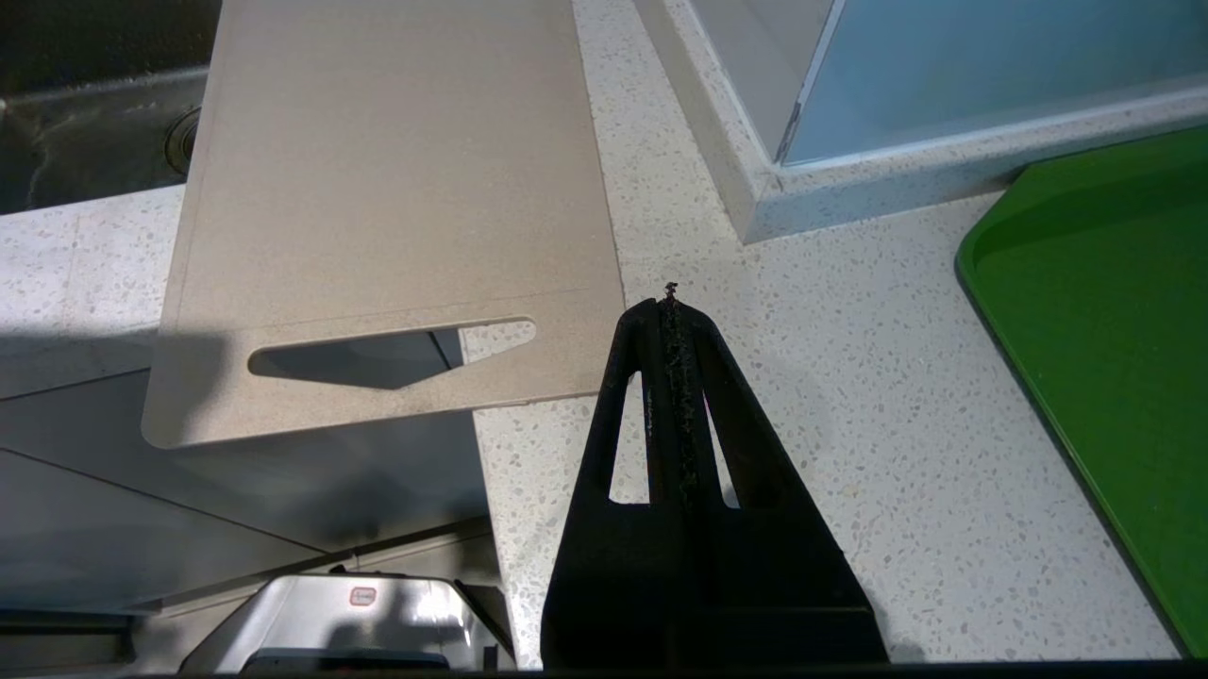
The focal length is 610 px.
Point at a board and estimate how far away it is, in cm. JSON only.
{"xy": [388, 189], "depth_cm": 36.7}
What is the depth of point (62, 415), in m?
0.410
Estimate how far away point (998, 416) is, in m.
0.308
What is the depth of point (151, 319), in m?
0.333
